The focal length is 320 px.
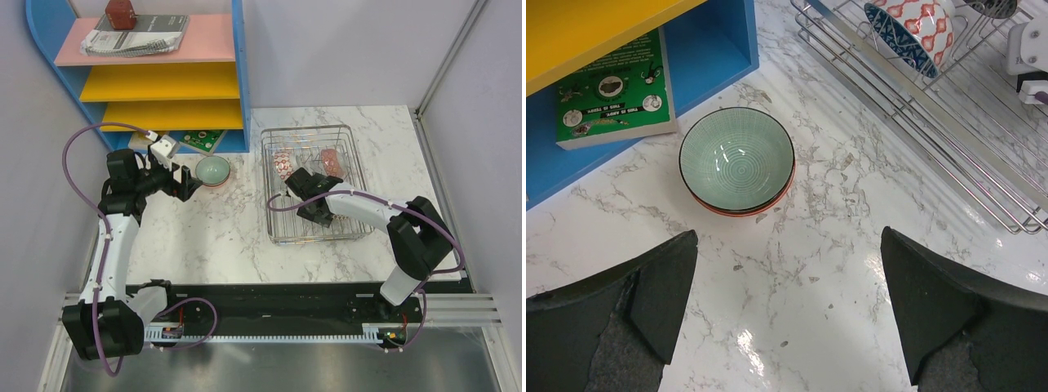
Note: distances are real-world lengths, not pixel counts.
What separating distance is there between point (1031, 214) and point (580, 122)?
0.523 m

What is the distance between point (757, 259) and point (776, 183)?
9.0 centimetres

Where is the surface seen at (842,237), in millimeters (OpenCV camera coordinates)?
(58, 47, 369)

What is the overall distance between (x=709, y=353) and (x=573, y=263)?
181mm

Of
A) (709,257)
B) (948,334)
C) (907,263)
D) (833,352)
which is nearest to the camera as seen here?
(948,334)

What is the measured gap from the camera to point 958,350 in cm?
8.0

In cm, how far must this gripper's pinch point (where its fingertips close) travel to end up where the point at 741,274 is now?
22.1

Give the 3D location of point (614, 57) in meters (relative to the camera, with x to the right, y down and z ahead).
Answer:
(-0.219, -0.172, 0.391)

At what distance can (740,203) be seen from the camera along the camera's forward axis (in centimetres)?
33.6

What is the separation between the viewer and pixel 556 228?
0.360 m

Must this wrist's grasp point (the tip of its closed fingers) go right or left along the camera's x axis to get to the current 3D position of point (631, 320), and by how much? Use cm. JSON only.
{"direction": "left", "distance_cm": 4.3}

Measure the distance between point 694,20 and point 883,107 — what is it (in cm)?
28.7

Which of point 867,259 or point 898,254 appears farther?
point 867,259

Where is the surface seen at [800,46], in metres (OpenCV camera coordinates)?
(0.012, -0.211, 0.449)

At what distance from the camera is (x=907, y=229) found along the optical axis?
37.5cm

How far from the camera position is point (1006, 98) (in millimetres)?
435

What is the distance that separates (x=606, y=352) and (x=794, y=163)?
25.5 centimetres

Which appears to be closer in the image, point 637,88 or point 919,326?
point 919,326

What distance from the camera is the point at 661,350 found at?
0.359ft

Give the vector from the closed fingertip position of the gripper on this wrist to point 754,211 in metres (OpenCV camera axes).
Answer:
(-0.034, -0.004, 0.161)

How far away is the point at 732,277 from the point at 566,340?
0.294 meters

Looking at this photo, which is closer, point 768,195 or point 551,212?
point 768,195

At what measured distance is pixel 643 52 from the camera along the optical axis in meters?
0.394

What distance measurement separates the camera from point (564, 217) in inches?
14.36

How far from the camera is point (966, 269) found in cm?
9.5

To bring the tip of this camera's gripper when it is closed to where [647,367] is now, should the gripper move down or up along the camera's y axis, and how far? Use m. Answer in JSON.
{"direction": "down", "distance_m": 0.035}

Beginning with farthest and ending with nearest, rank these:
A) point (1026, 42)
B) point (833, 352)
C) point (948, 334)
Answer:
1. point (833, 352)
2. point (1026, 42)
3. point (948, 334)
